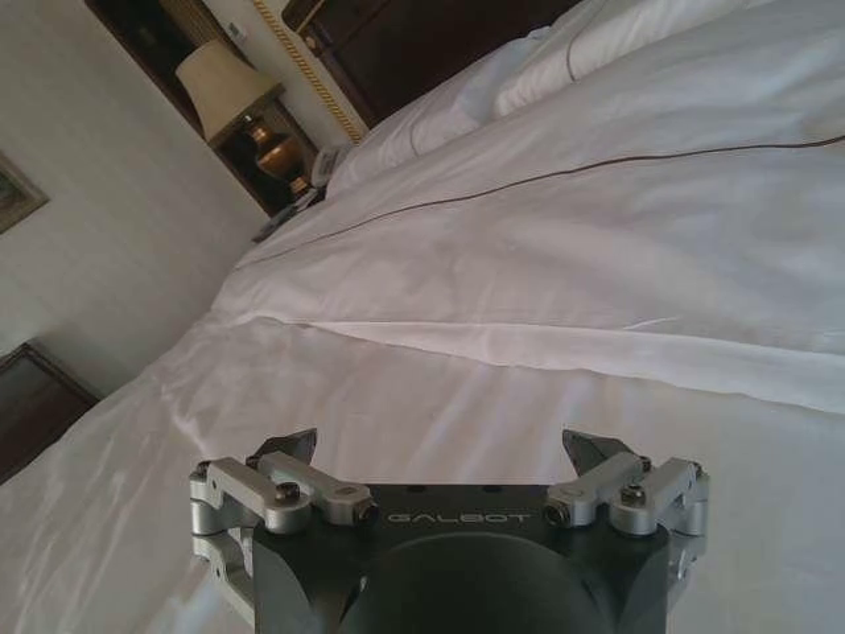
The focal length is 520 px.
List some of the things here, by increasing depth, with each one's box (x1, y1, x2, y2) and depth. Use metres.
1. white duvet: [0, 0, 845, 634]; 0.335 m
2. white pillow: [494, 0, 771, 116]; 0.855 m
3. white pillow: [327, 26, 548, 197]; 1.241 m
4. dark wooden headboard: [283, 0, 578, 125]; 1.784 m
5. table lamp: [176, 40, 309, 197]; 2.138 m
6. telephone: [310, 143, 354, 189]; 2.174 m
7. dark wooden furniture: [0, 343, 98, 483]; 2.551 m
8. dark wooden furniture: [86, 0, 317, 215]; 3.062 m

